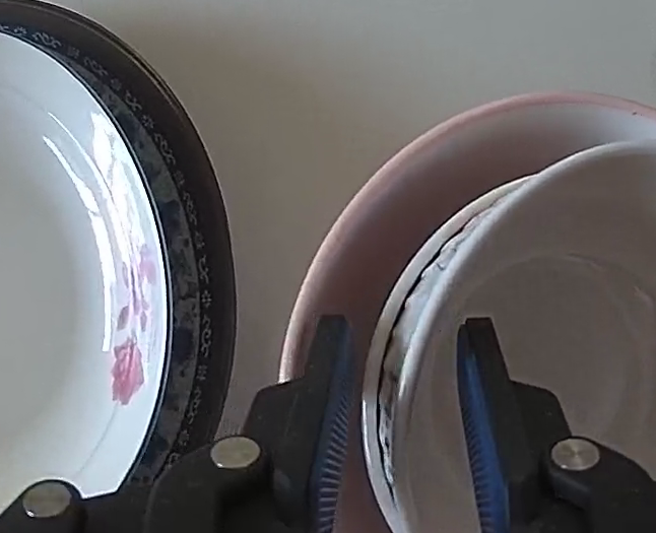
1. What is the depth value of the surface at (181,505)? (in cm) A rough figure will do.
Its depth is about 7 cm.
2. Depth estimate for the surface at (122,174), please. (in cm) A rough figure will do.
16 cm from the camera.
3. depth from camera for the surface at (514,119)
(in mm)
134 mm.
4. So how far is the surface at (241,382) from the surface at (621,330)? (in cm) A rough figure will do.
About 11 cm.
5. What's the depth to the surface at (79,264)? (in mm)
The surface at (79,264) sits about 178 mm away.
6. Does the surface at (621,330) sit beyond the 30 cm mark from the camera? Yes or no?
no
